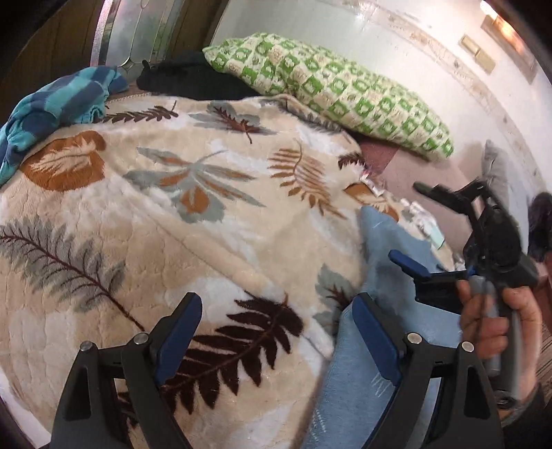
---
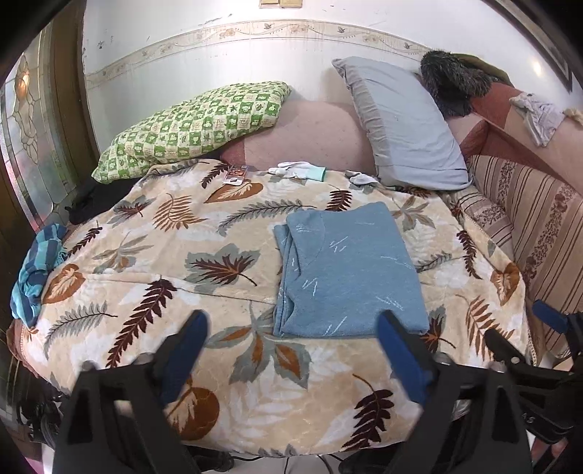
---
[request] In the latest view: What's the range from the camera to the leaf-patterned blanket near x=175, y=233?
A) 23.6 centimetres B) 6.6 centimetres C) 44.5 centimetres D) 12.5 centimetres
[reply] C) 44.5 centimetres
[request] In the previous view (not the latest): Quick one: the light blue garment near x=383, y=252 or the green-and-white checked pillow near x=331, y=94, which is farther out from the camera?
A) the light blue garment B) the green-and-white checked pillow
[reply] B) the green-and-white checked pillow
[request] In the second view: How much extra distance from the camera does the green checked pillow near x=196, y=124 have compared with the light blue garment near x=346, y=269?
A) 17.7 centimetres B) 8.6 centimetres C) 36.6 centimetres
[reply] A) 17.7 centimetres
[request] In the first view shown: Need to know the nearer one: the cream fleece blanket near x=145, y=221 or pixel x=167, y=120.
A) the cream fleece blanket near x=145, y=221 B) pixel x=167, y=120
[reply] A) the cream fleece blanket near x=145, y=221
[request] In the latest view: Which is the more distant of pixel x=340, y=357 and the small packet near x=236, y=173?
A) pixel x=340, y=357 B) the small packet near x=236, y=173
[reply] B) the small packet near x=236, y=173
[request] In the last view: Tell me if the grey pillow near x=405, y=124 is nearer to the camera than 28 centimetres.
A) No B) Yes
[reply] A) No
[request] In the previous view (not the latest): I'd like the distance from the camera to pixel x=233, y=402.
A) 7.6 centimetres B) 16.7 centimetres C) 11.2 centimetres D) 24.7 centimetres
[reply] C) 11.2 centimetres
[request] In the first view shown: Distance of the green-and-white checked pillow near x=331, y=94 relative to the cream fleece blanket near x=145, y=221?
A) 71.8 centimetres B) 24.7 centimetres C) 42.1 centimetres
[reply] C) 42.1 centimetres
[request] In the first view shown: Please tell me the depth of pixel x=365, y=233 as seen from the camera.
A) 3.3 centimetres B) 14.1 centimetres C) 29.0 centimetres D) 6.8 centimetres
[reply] C) 29.0 centimetres
